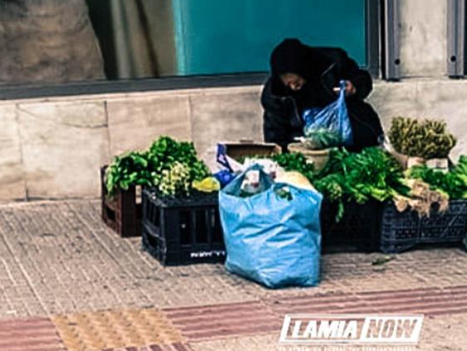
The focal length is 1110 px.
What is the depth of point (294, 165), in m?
8.016
